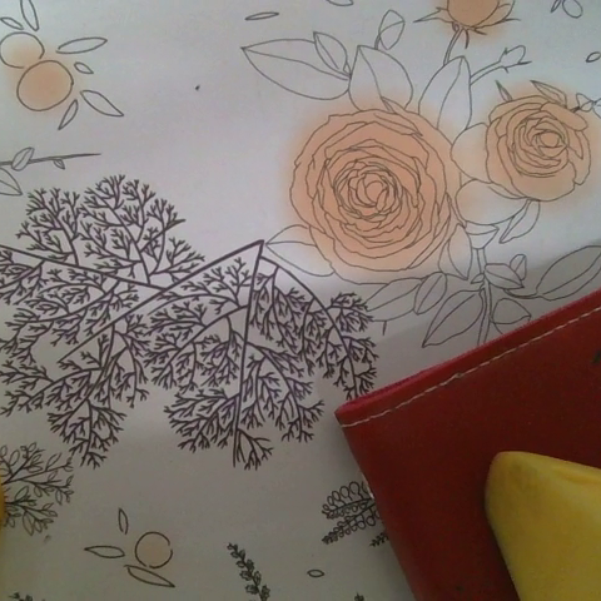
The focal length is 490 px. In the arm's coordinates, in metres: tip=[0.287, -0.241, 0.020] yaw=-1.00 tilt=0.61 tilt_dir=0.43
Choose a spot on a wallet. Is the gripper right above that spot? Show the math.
Wallet: pixel (545, 388)
Going straight down, the gripper lands at: (239, 472)
Gap right in the picture: about 0.059 m
Gap up in the picture: about 0.017 m
Picture right, in the arm's axes = (cos(yaw), sin(yaw)) = (cos(-1.00), sin(-1.00)) = (0.540, -0.841)
Picture up, in the arm's axes = (-sin(yaw), cos(yaw)) = (0.841, 0.540)
Move = gap right * picture right + gap up * picture up = 0.059 * (0.540, -0.841) + 0.017 * (0.841, 0.540) = (0.046, -0.040) m
Target = tip + move = (0.287, -0.241) + (0.046, -0.040) = (0.333, -0.281) m
Distance to move = sqrt(0.046^2 + (-0.040)^2) = 0.061 m
Lined up (within 0.02 m)? 0.061 >= 0.02, so no
